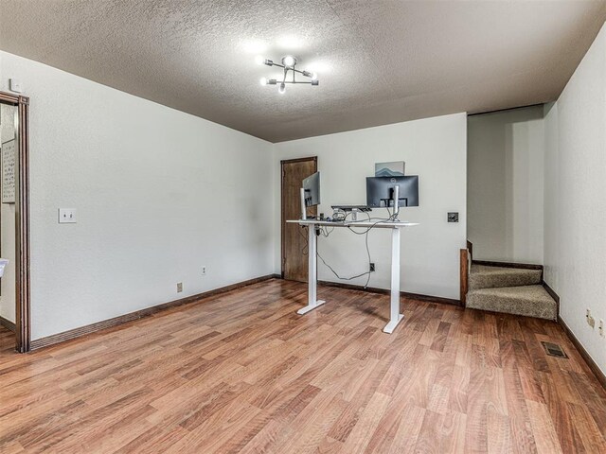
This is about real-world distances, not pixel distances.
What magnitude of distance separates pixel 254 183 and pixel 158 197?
169 cm

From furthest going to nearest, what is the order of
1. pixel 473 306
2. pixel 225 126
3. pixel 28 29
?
pixel 225 126
pixel 473 306
pixel 28 29

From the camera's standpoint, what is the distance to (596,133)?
2104 mm

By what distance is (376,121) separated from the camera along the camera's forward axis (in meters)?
4.02

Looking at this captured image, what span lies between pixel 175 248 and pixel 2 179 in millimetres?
1669

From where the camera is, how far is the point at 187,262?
12.3 feet

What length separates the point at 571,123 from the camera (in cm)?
266

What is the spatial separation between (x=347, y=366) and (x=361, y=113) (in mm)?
2847

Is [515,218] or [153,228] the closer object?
[153,228]

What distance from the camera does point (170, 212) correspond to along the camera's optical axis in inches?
140

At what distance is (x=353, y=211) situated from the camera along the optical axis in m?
3.33

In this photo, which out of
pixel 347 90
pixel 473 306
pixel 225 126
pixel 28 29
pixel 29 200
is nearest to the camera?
pixel 28 29

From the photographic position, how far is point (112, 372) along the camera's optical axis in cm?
212

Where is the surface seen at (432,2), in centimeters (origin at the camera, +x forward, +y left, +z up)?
(172, -74, 129)

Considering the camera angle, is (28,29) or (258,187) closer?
(28,29)

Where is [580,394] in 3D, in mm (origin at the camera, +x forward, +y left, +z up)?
(1837, -1702, -1030)

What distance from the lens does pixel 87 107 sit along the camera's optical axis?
2.78 metres

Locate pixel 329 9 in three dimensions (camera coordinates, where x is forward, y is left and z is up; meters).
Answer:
(1.80, -0.16, 1.31)

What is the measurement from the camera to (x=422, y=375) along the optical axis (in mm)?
2094

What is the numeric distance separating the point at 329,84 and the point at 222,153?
200 centimetres

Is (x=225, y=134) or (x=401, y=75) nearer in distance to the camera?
(x=401, y=75)

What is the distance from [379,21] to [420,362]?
2400mm

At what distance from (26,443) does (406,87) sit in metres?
3.66
